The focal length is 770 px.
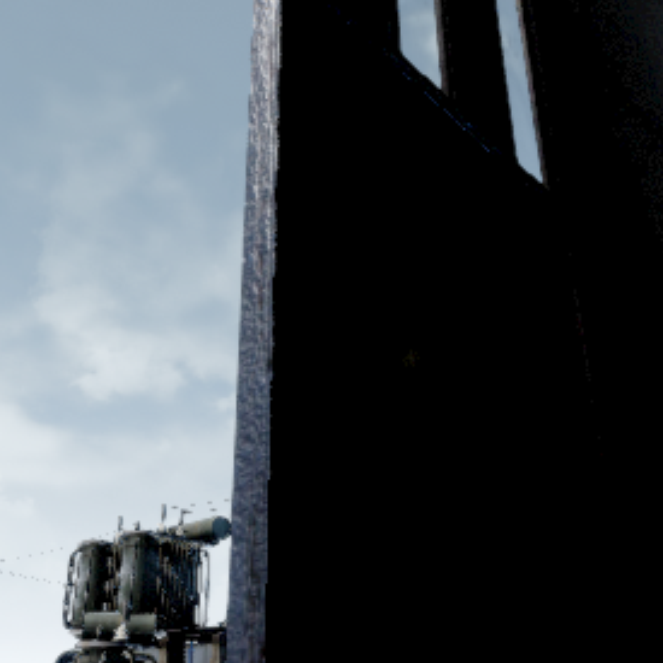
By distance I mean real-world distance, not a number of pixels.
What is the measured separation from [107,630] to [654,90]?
55.1 ft

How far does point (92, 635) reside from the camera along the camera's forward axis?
18.3 m

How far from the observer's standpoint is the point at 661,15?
957 centimetres

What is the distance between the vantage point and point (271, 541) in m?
2.97

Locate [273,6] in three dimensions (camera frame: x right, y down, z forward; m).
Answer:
(-0.35, -1.76, 4.32)

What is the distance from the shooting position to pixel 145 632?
60.9ft

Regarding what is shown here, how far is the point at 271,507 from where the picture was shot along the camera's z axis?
3.03 m

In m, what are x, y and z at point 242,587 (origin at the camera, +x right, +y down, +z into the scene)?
(-0.37, 1.02, 2.96)

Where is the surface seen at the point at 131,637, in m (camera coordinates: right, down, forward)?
(-5.10, 7.74, 18.50)

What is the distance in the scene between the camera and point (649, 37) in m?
8.64

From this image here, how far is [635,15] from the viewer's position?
8.40 metres

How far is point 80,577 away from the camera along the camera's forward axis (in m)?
23.7

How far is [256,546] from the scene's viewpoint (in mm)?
2983
